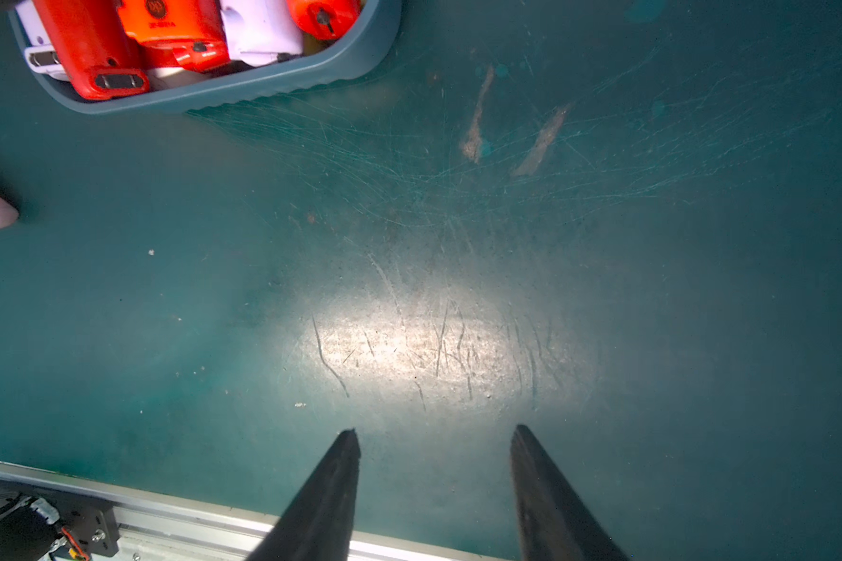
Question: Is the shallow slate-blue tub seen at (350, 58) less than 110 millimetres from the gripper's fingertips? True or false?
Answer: False

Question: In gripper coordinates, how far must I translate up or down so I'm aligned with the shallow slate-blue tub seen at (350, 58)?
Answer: Up 109 millimetres

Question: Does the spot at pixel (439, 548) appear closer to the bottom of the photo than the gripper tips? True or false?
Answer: True

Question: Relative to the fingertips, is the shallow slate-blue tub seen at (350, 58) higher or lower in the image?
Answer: Higher

